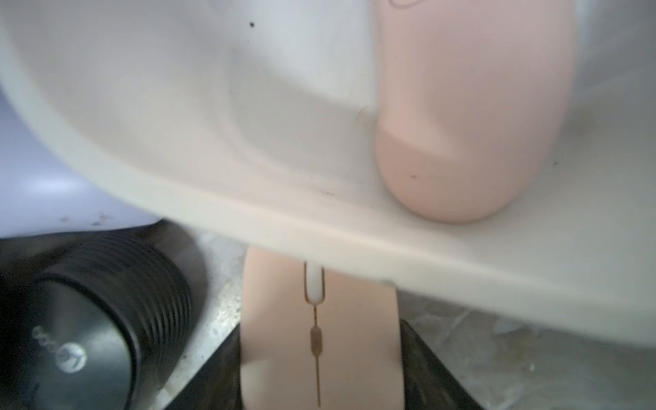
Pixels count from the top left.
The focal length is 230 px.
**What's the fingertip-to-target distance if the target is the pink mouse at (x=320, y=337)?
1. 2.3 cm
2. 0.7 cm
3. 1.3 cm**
1

